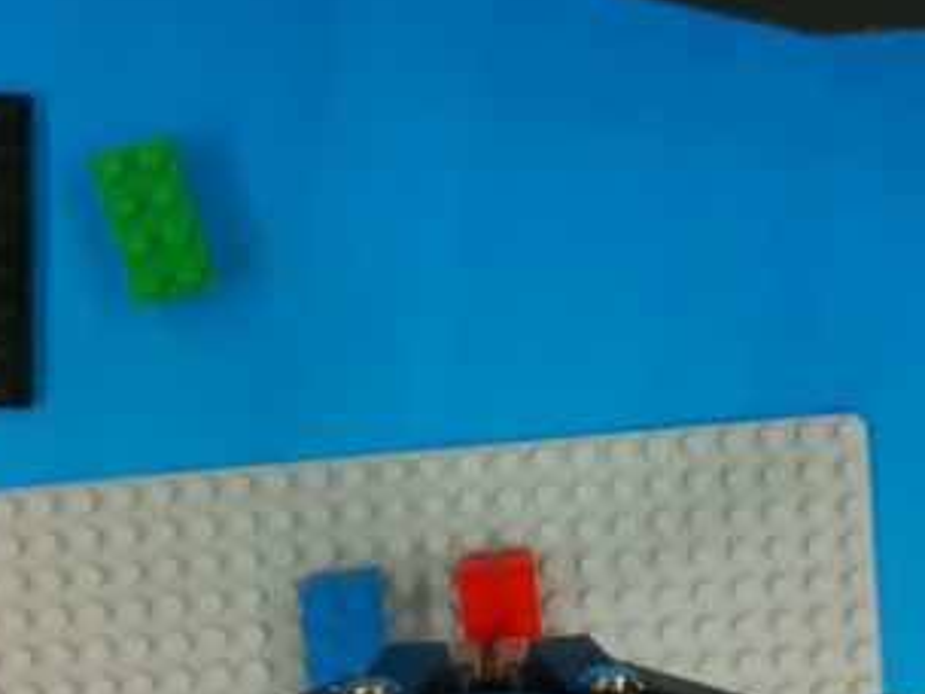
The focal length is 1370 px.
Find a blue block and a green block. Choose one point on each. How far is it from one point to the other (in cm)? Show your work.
Blue block: at (342, 595), depth: about 28.1 cm
Green block: at (138, 171), depth: about 27.4 cm
Gap in the image plane: about 9.5 cm
Depth gap = 28.1 - 27.4 = 0.7 cm
Distance = sqrt(gap in the image plane^2 + depth gap^2) = sqrt(9.5^2 + 0.7^2) = 9.5 cm
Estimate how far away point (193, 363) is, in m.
0.29
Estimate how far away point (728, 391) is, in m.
0.29
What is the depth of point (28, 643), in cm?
29.0
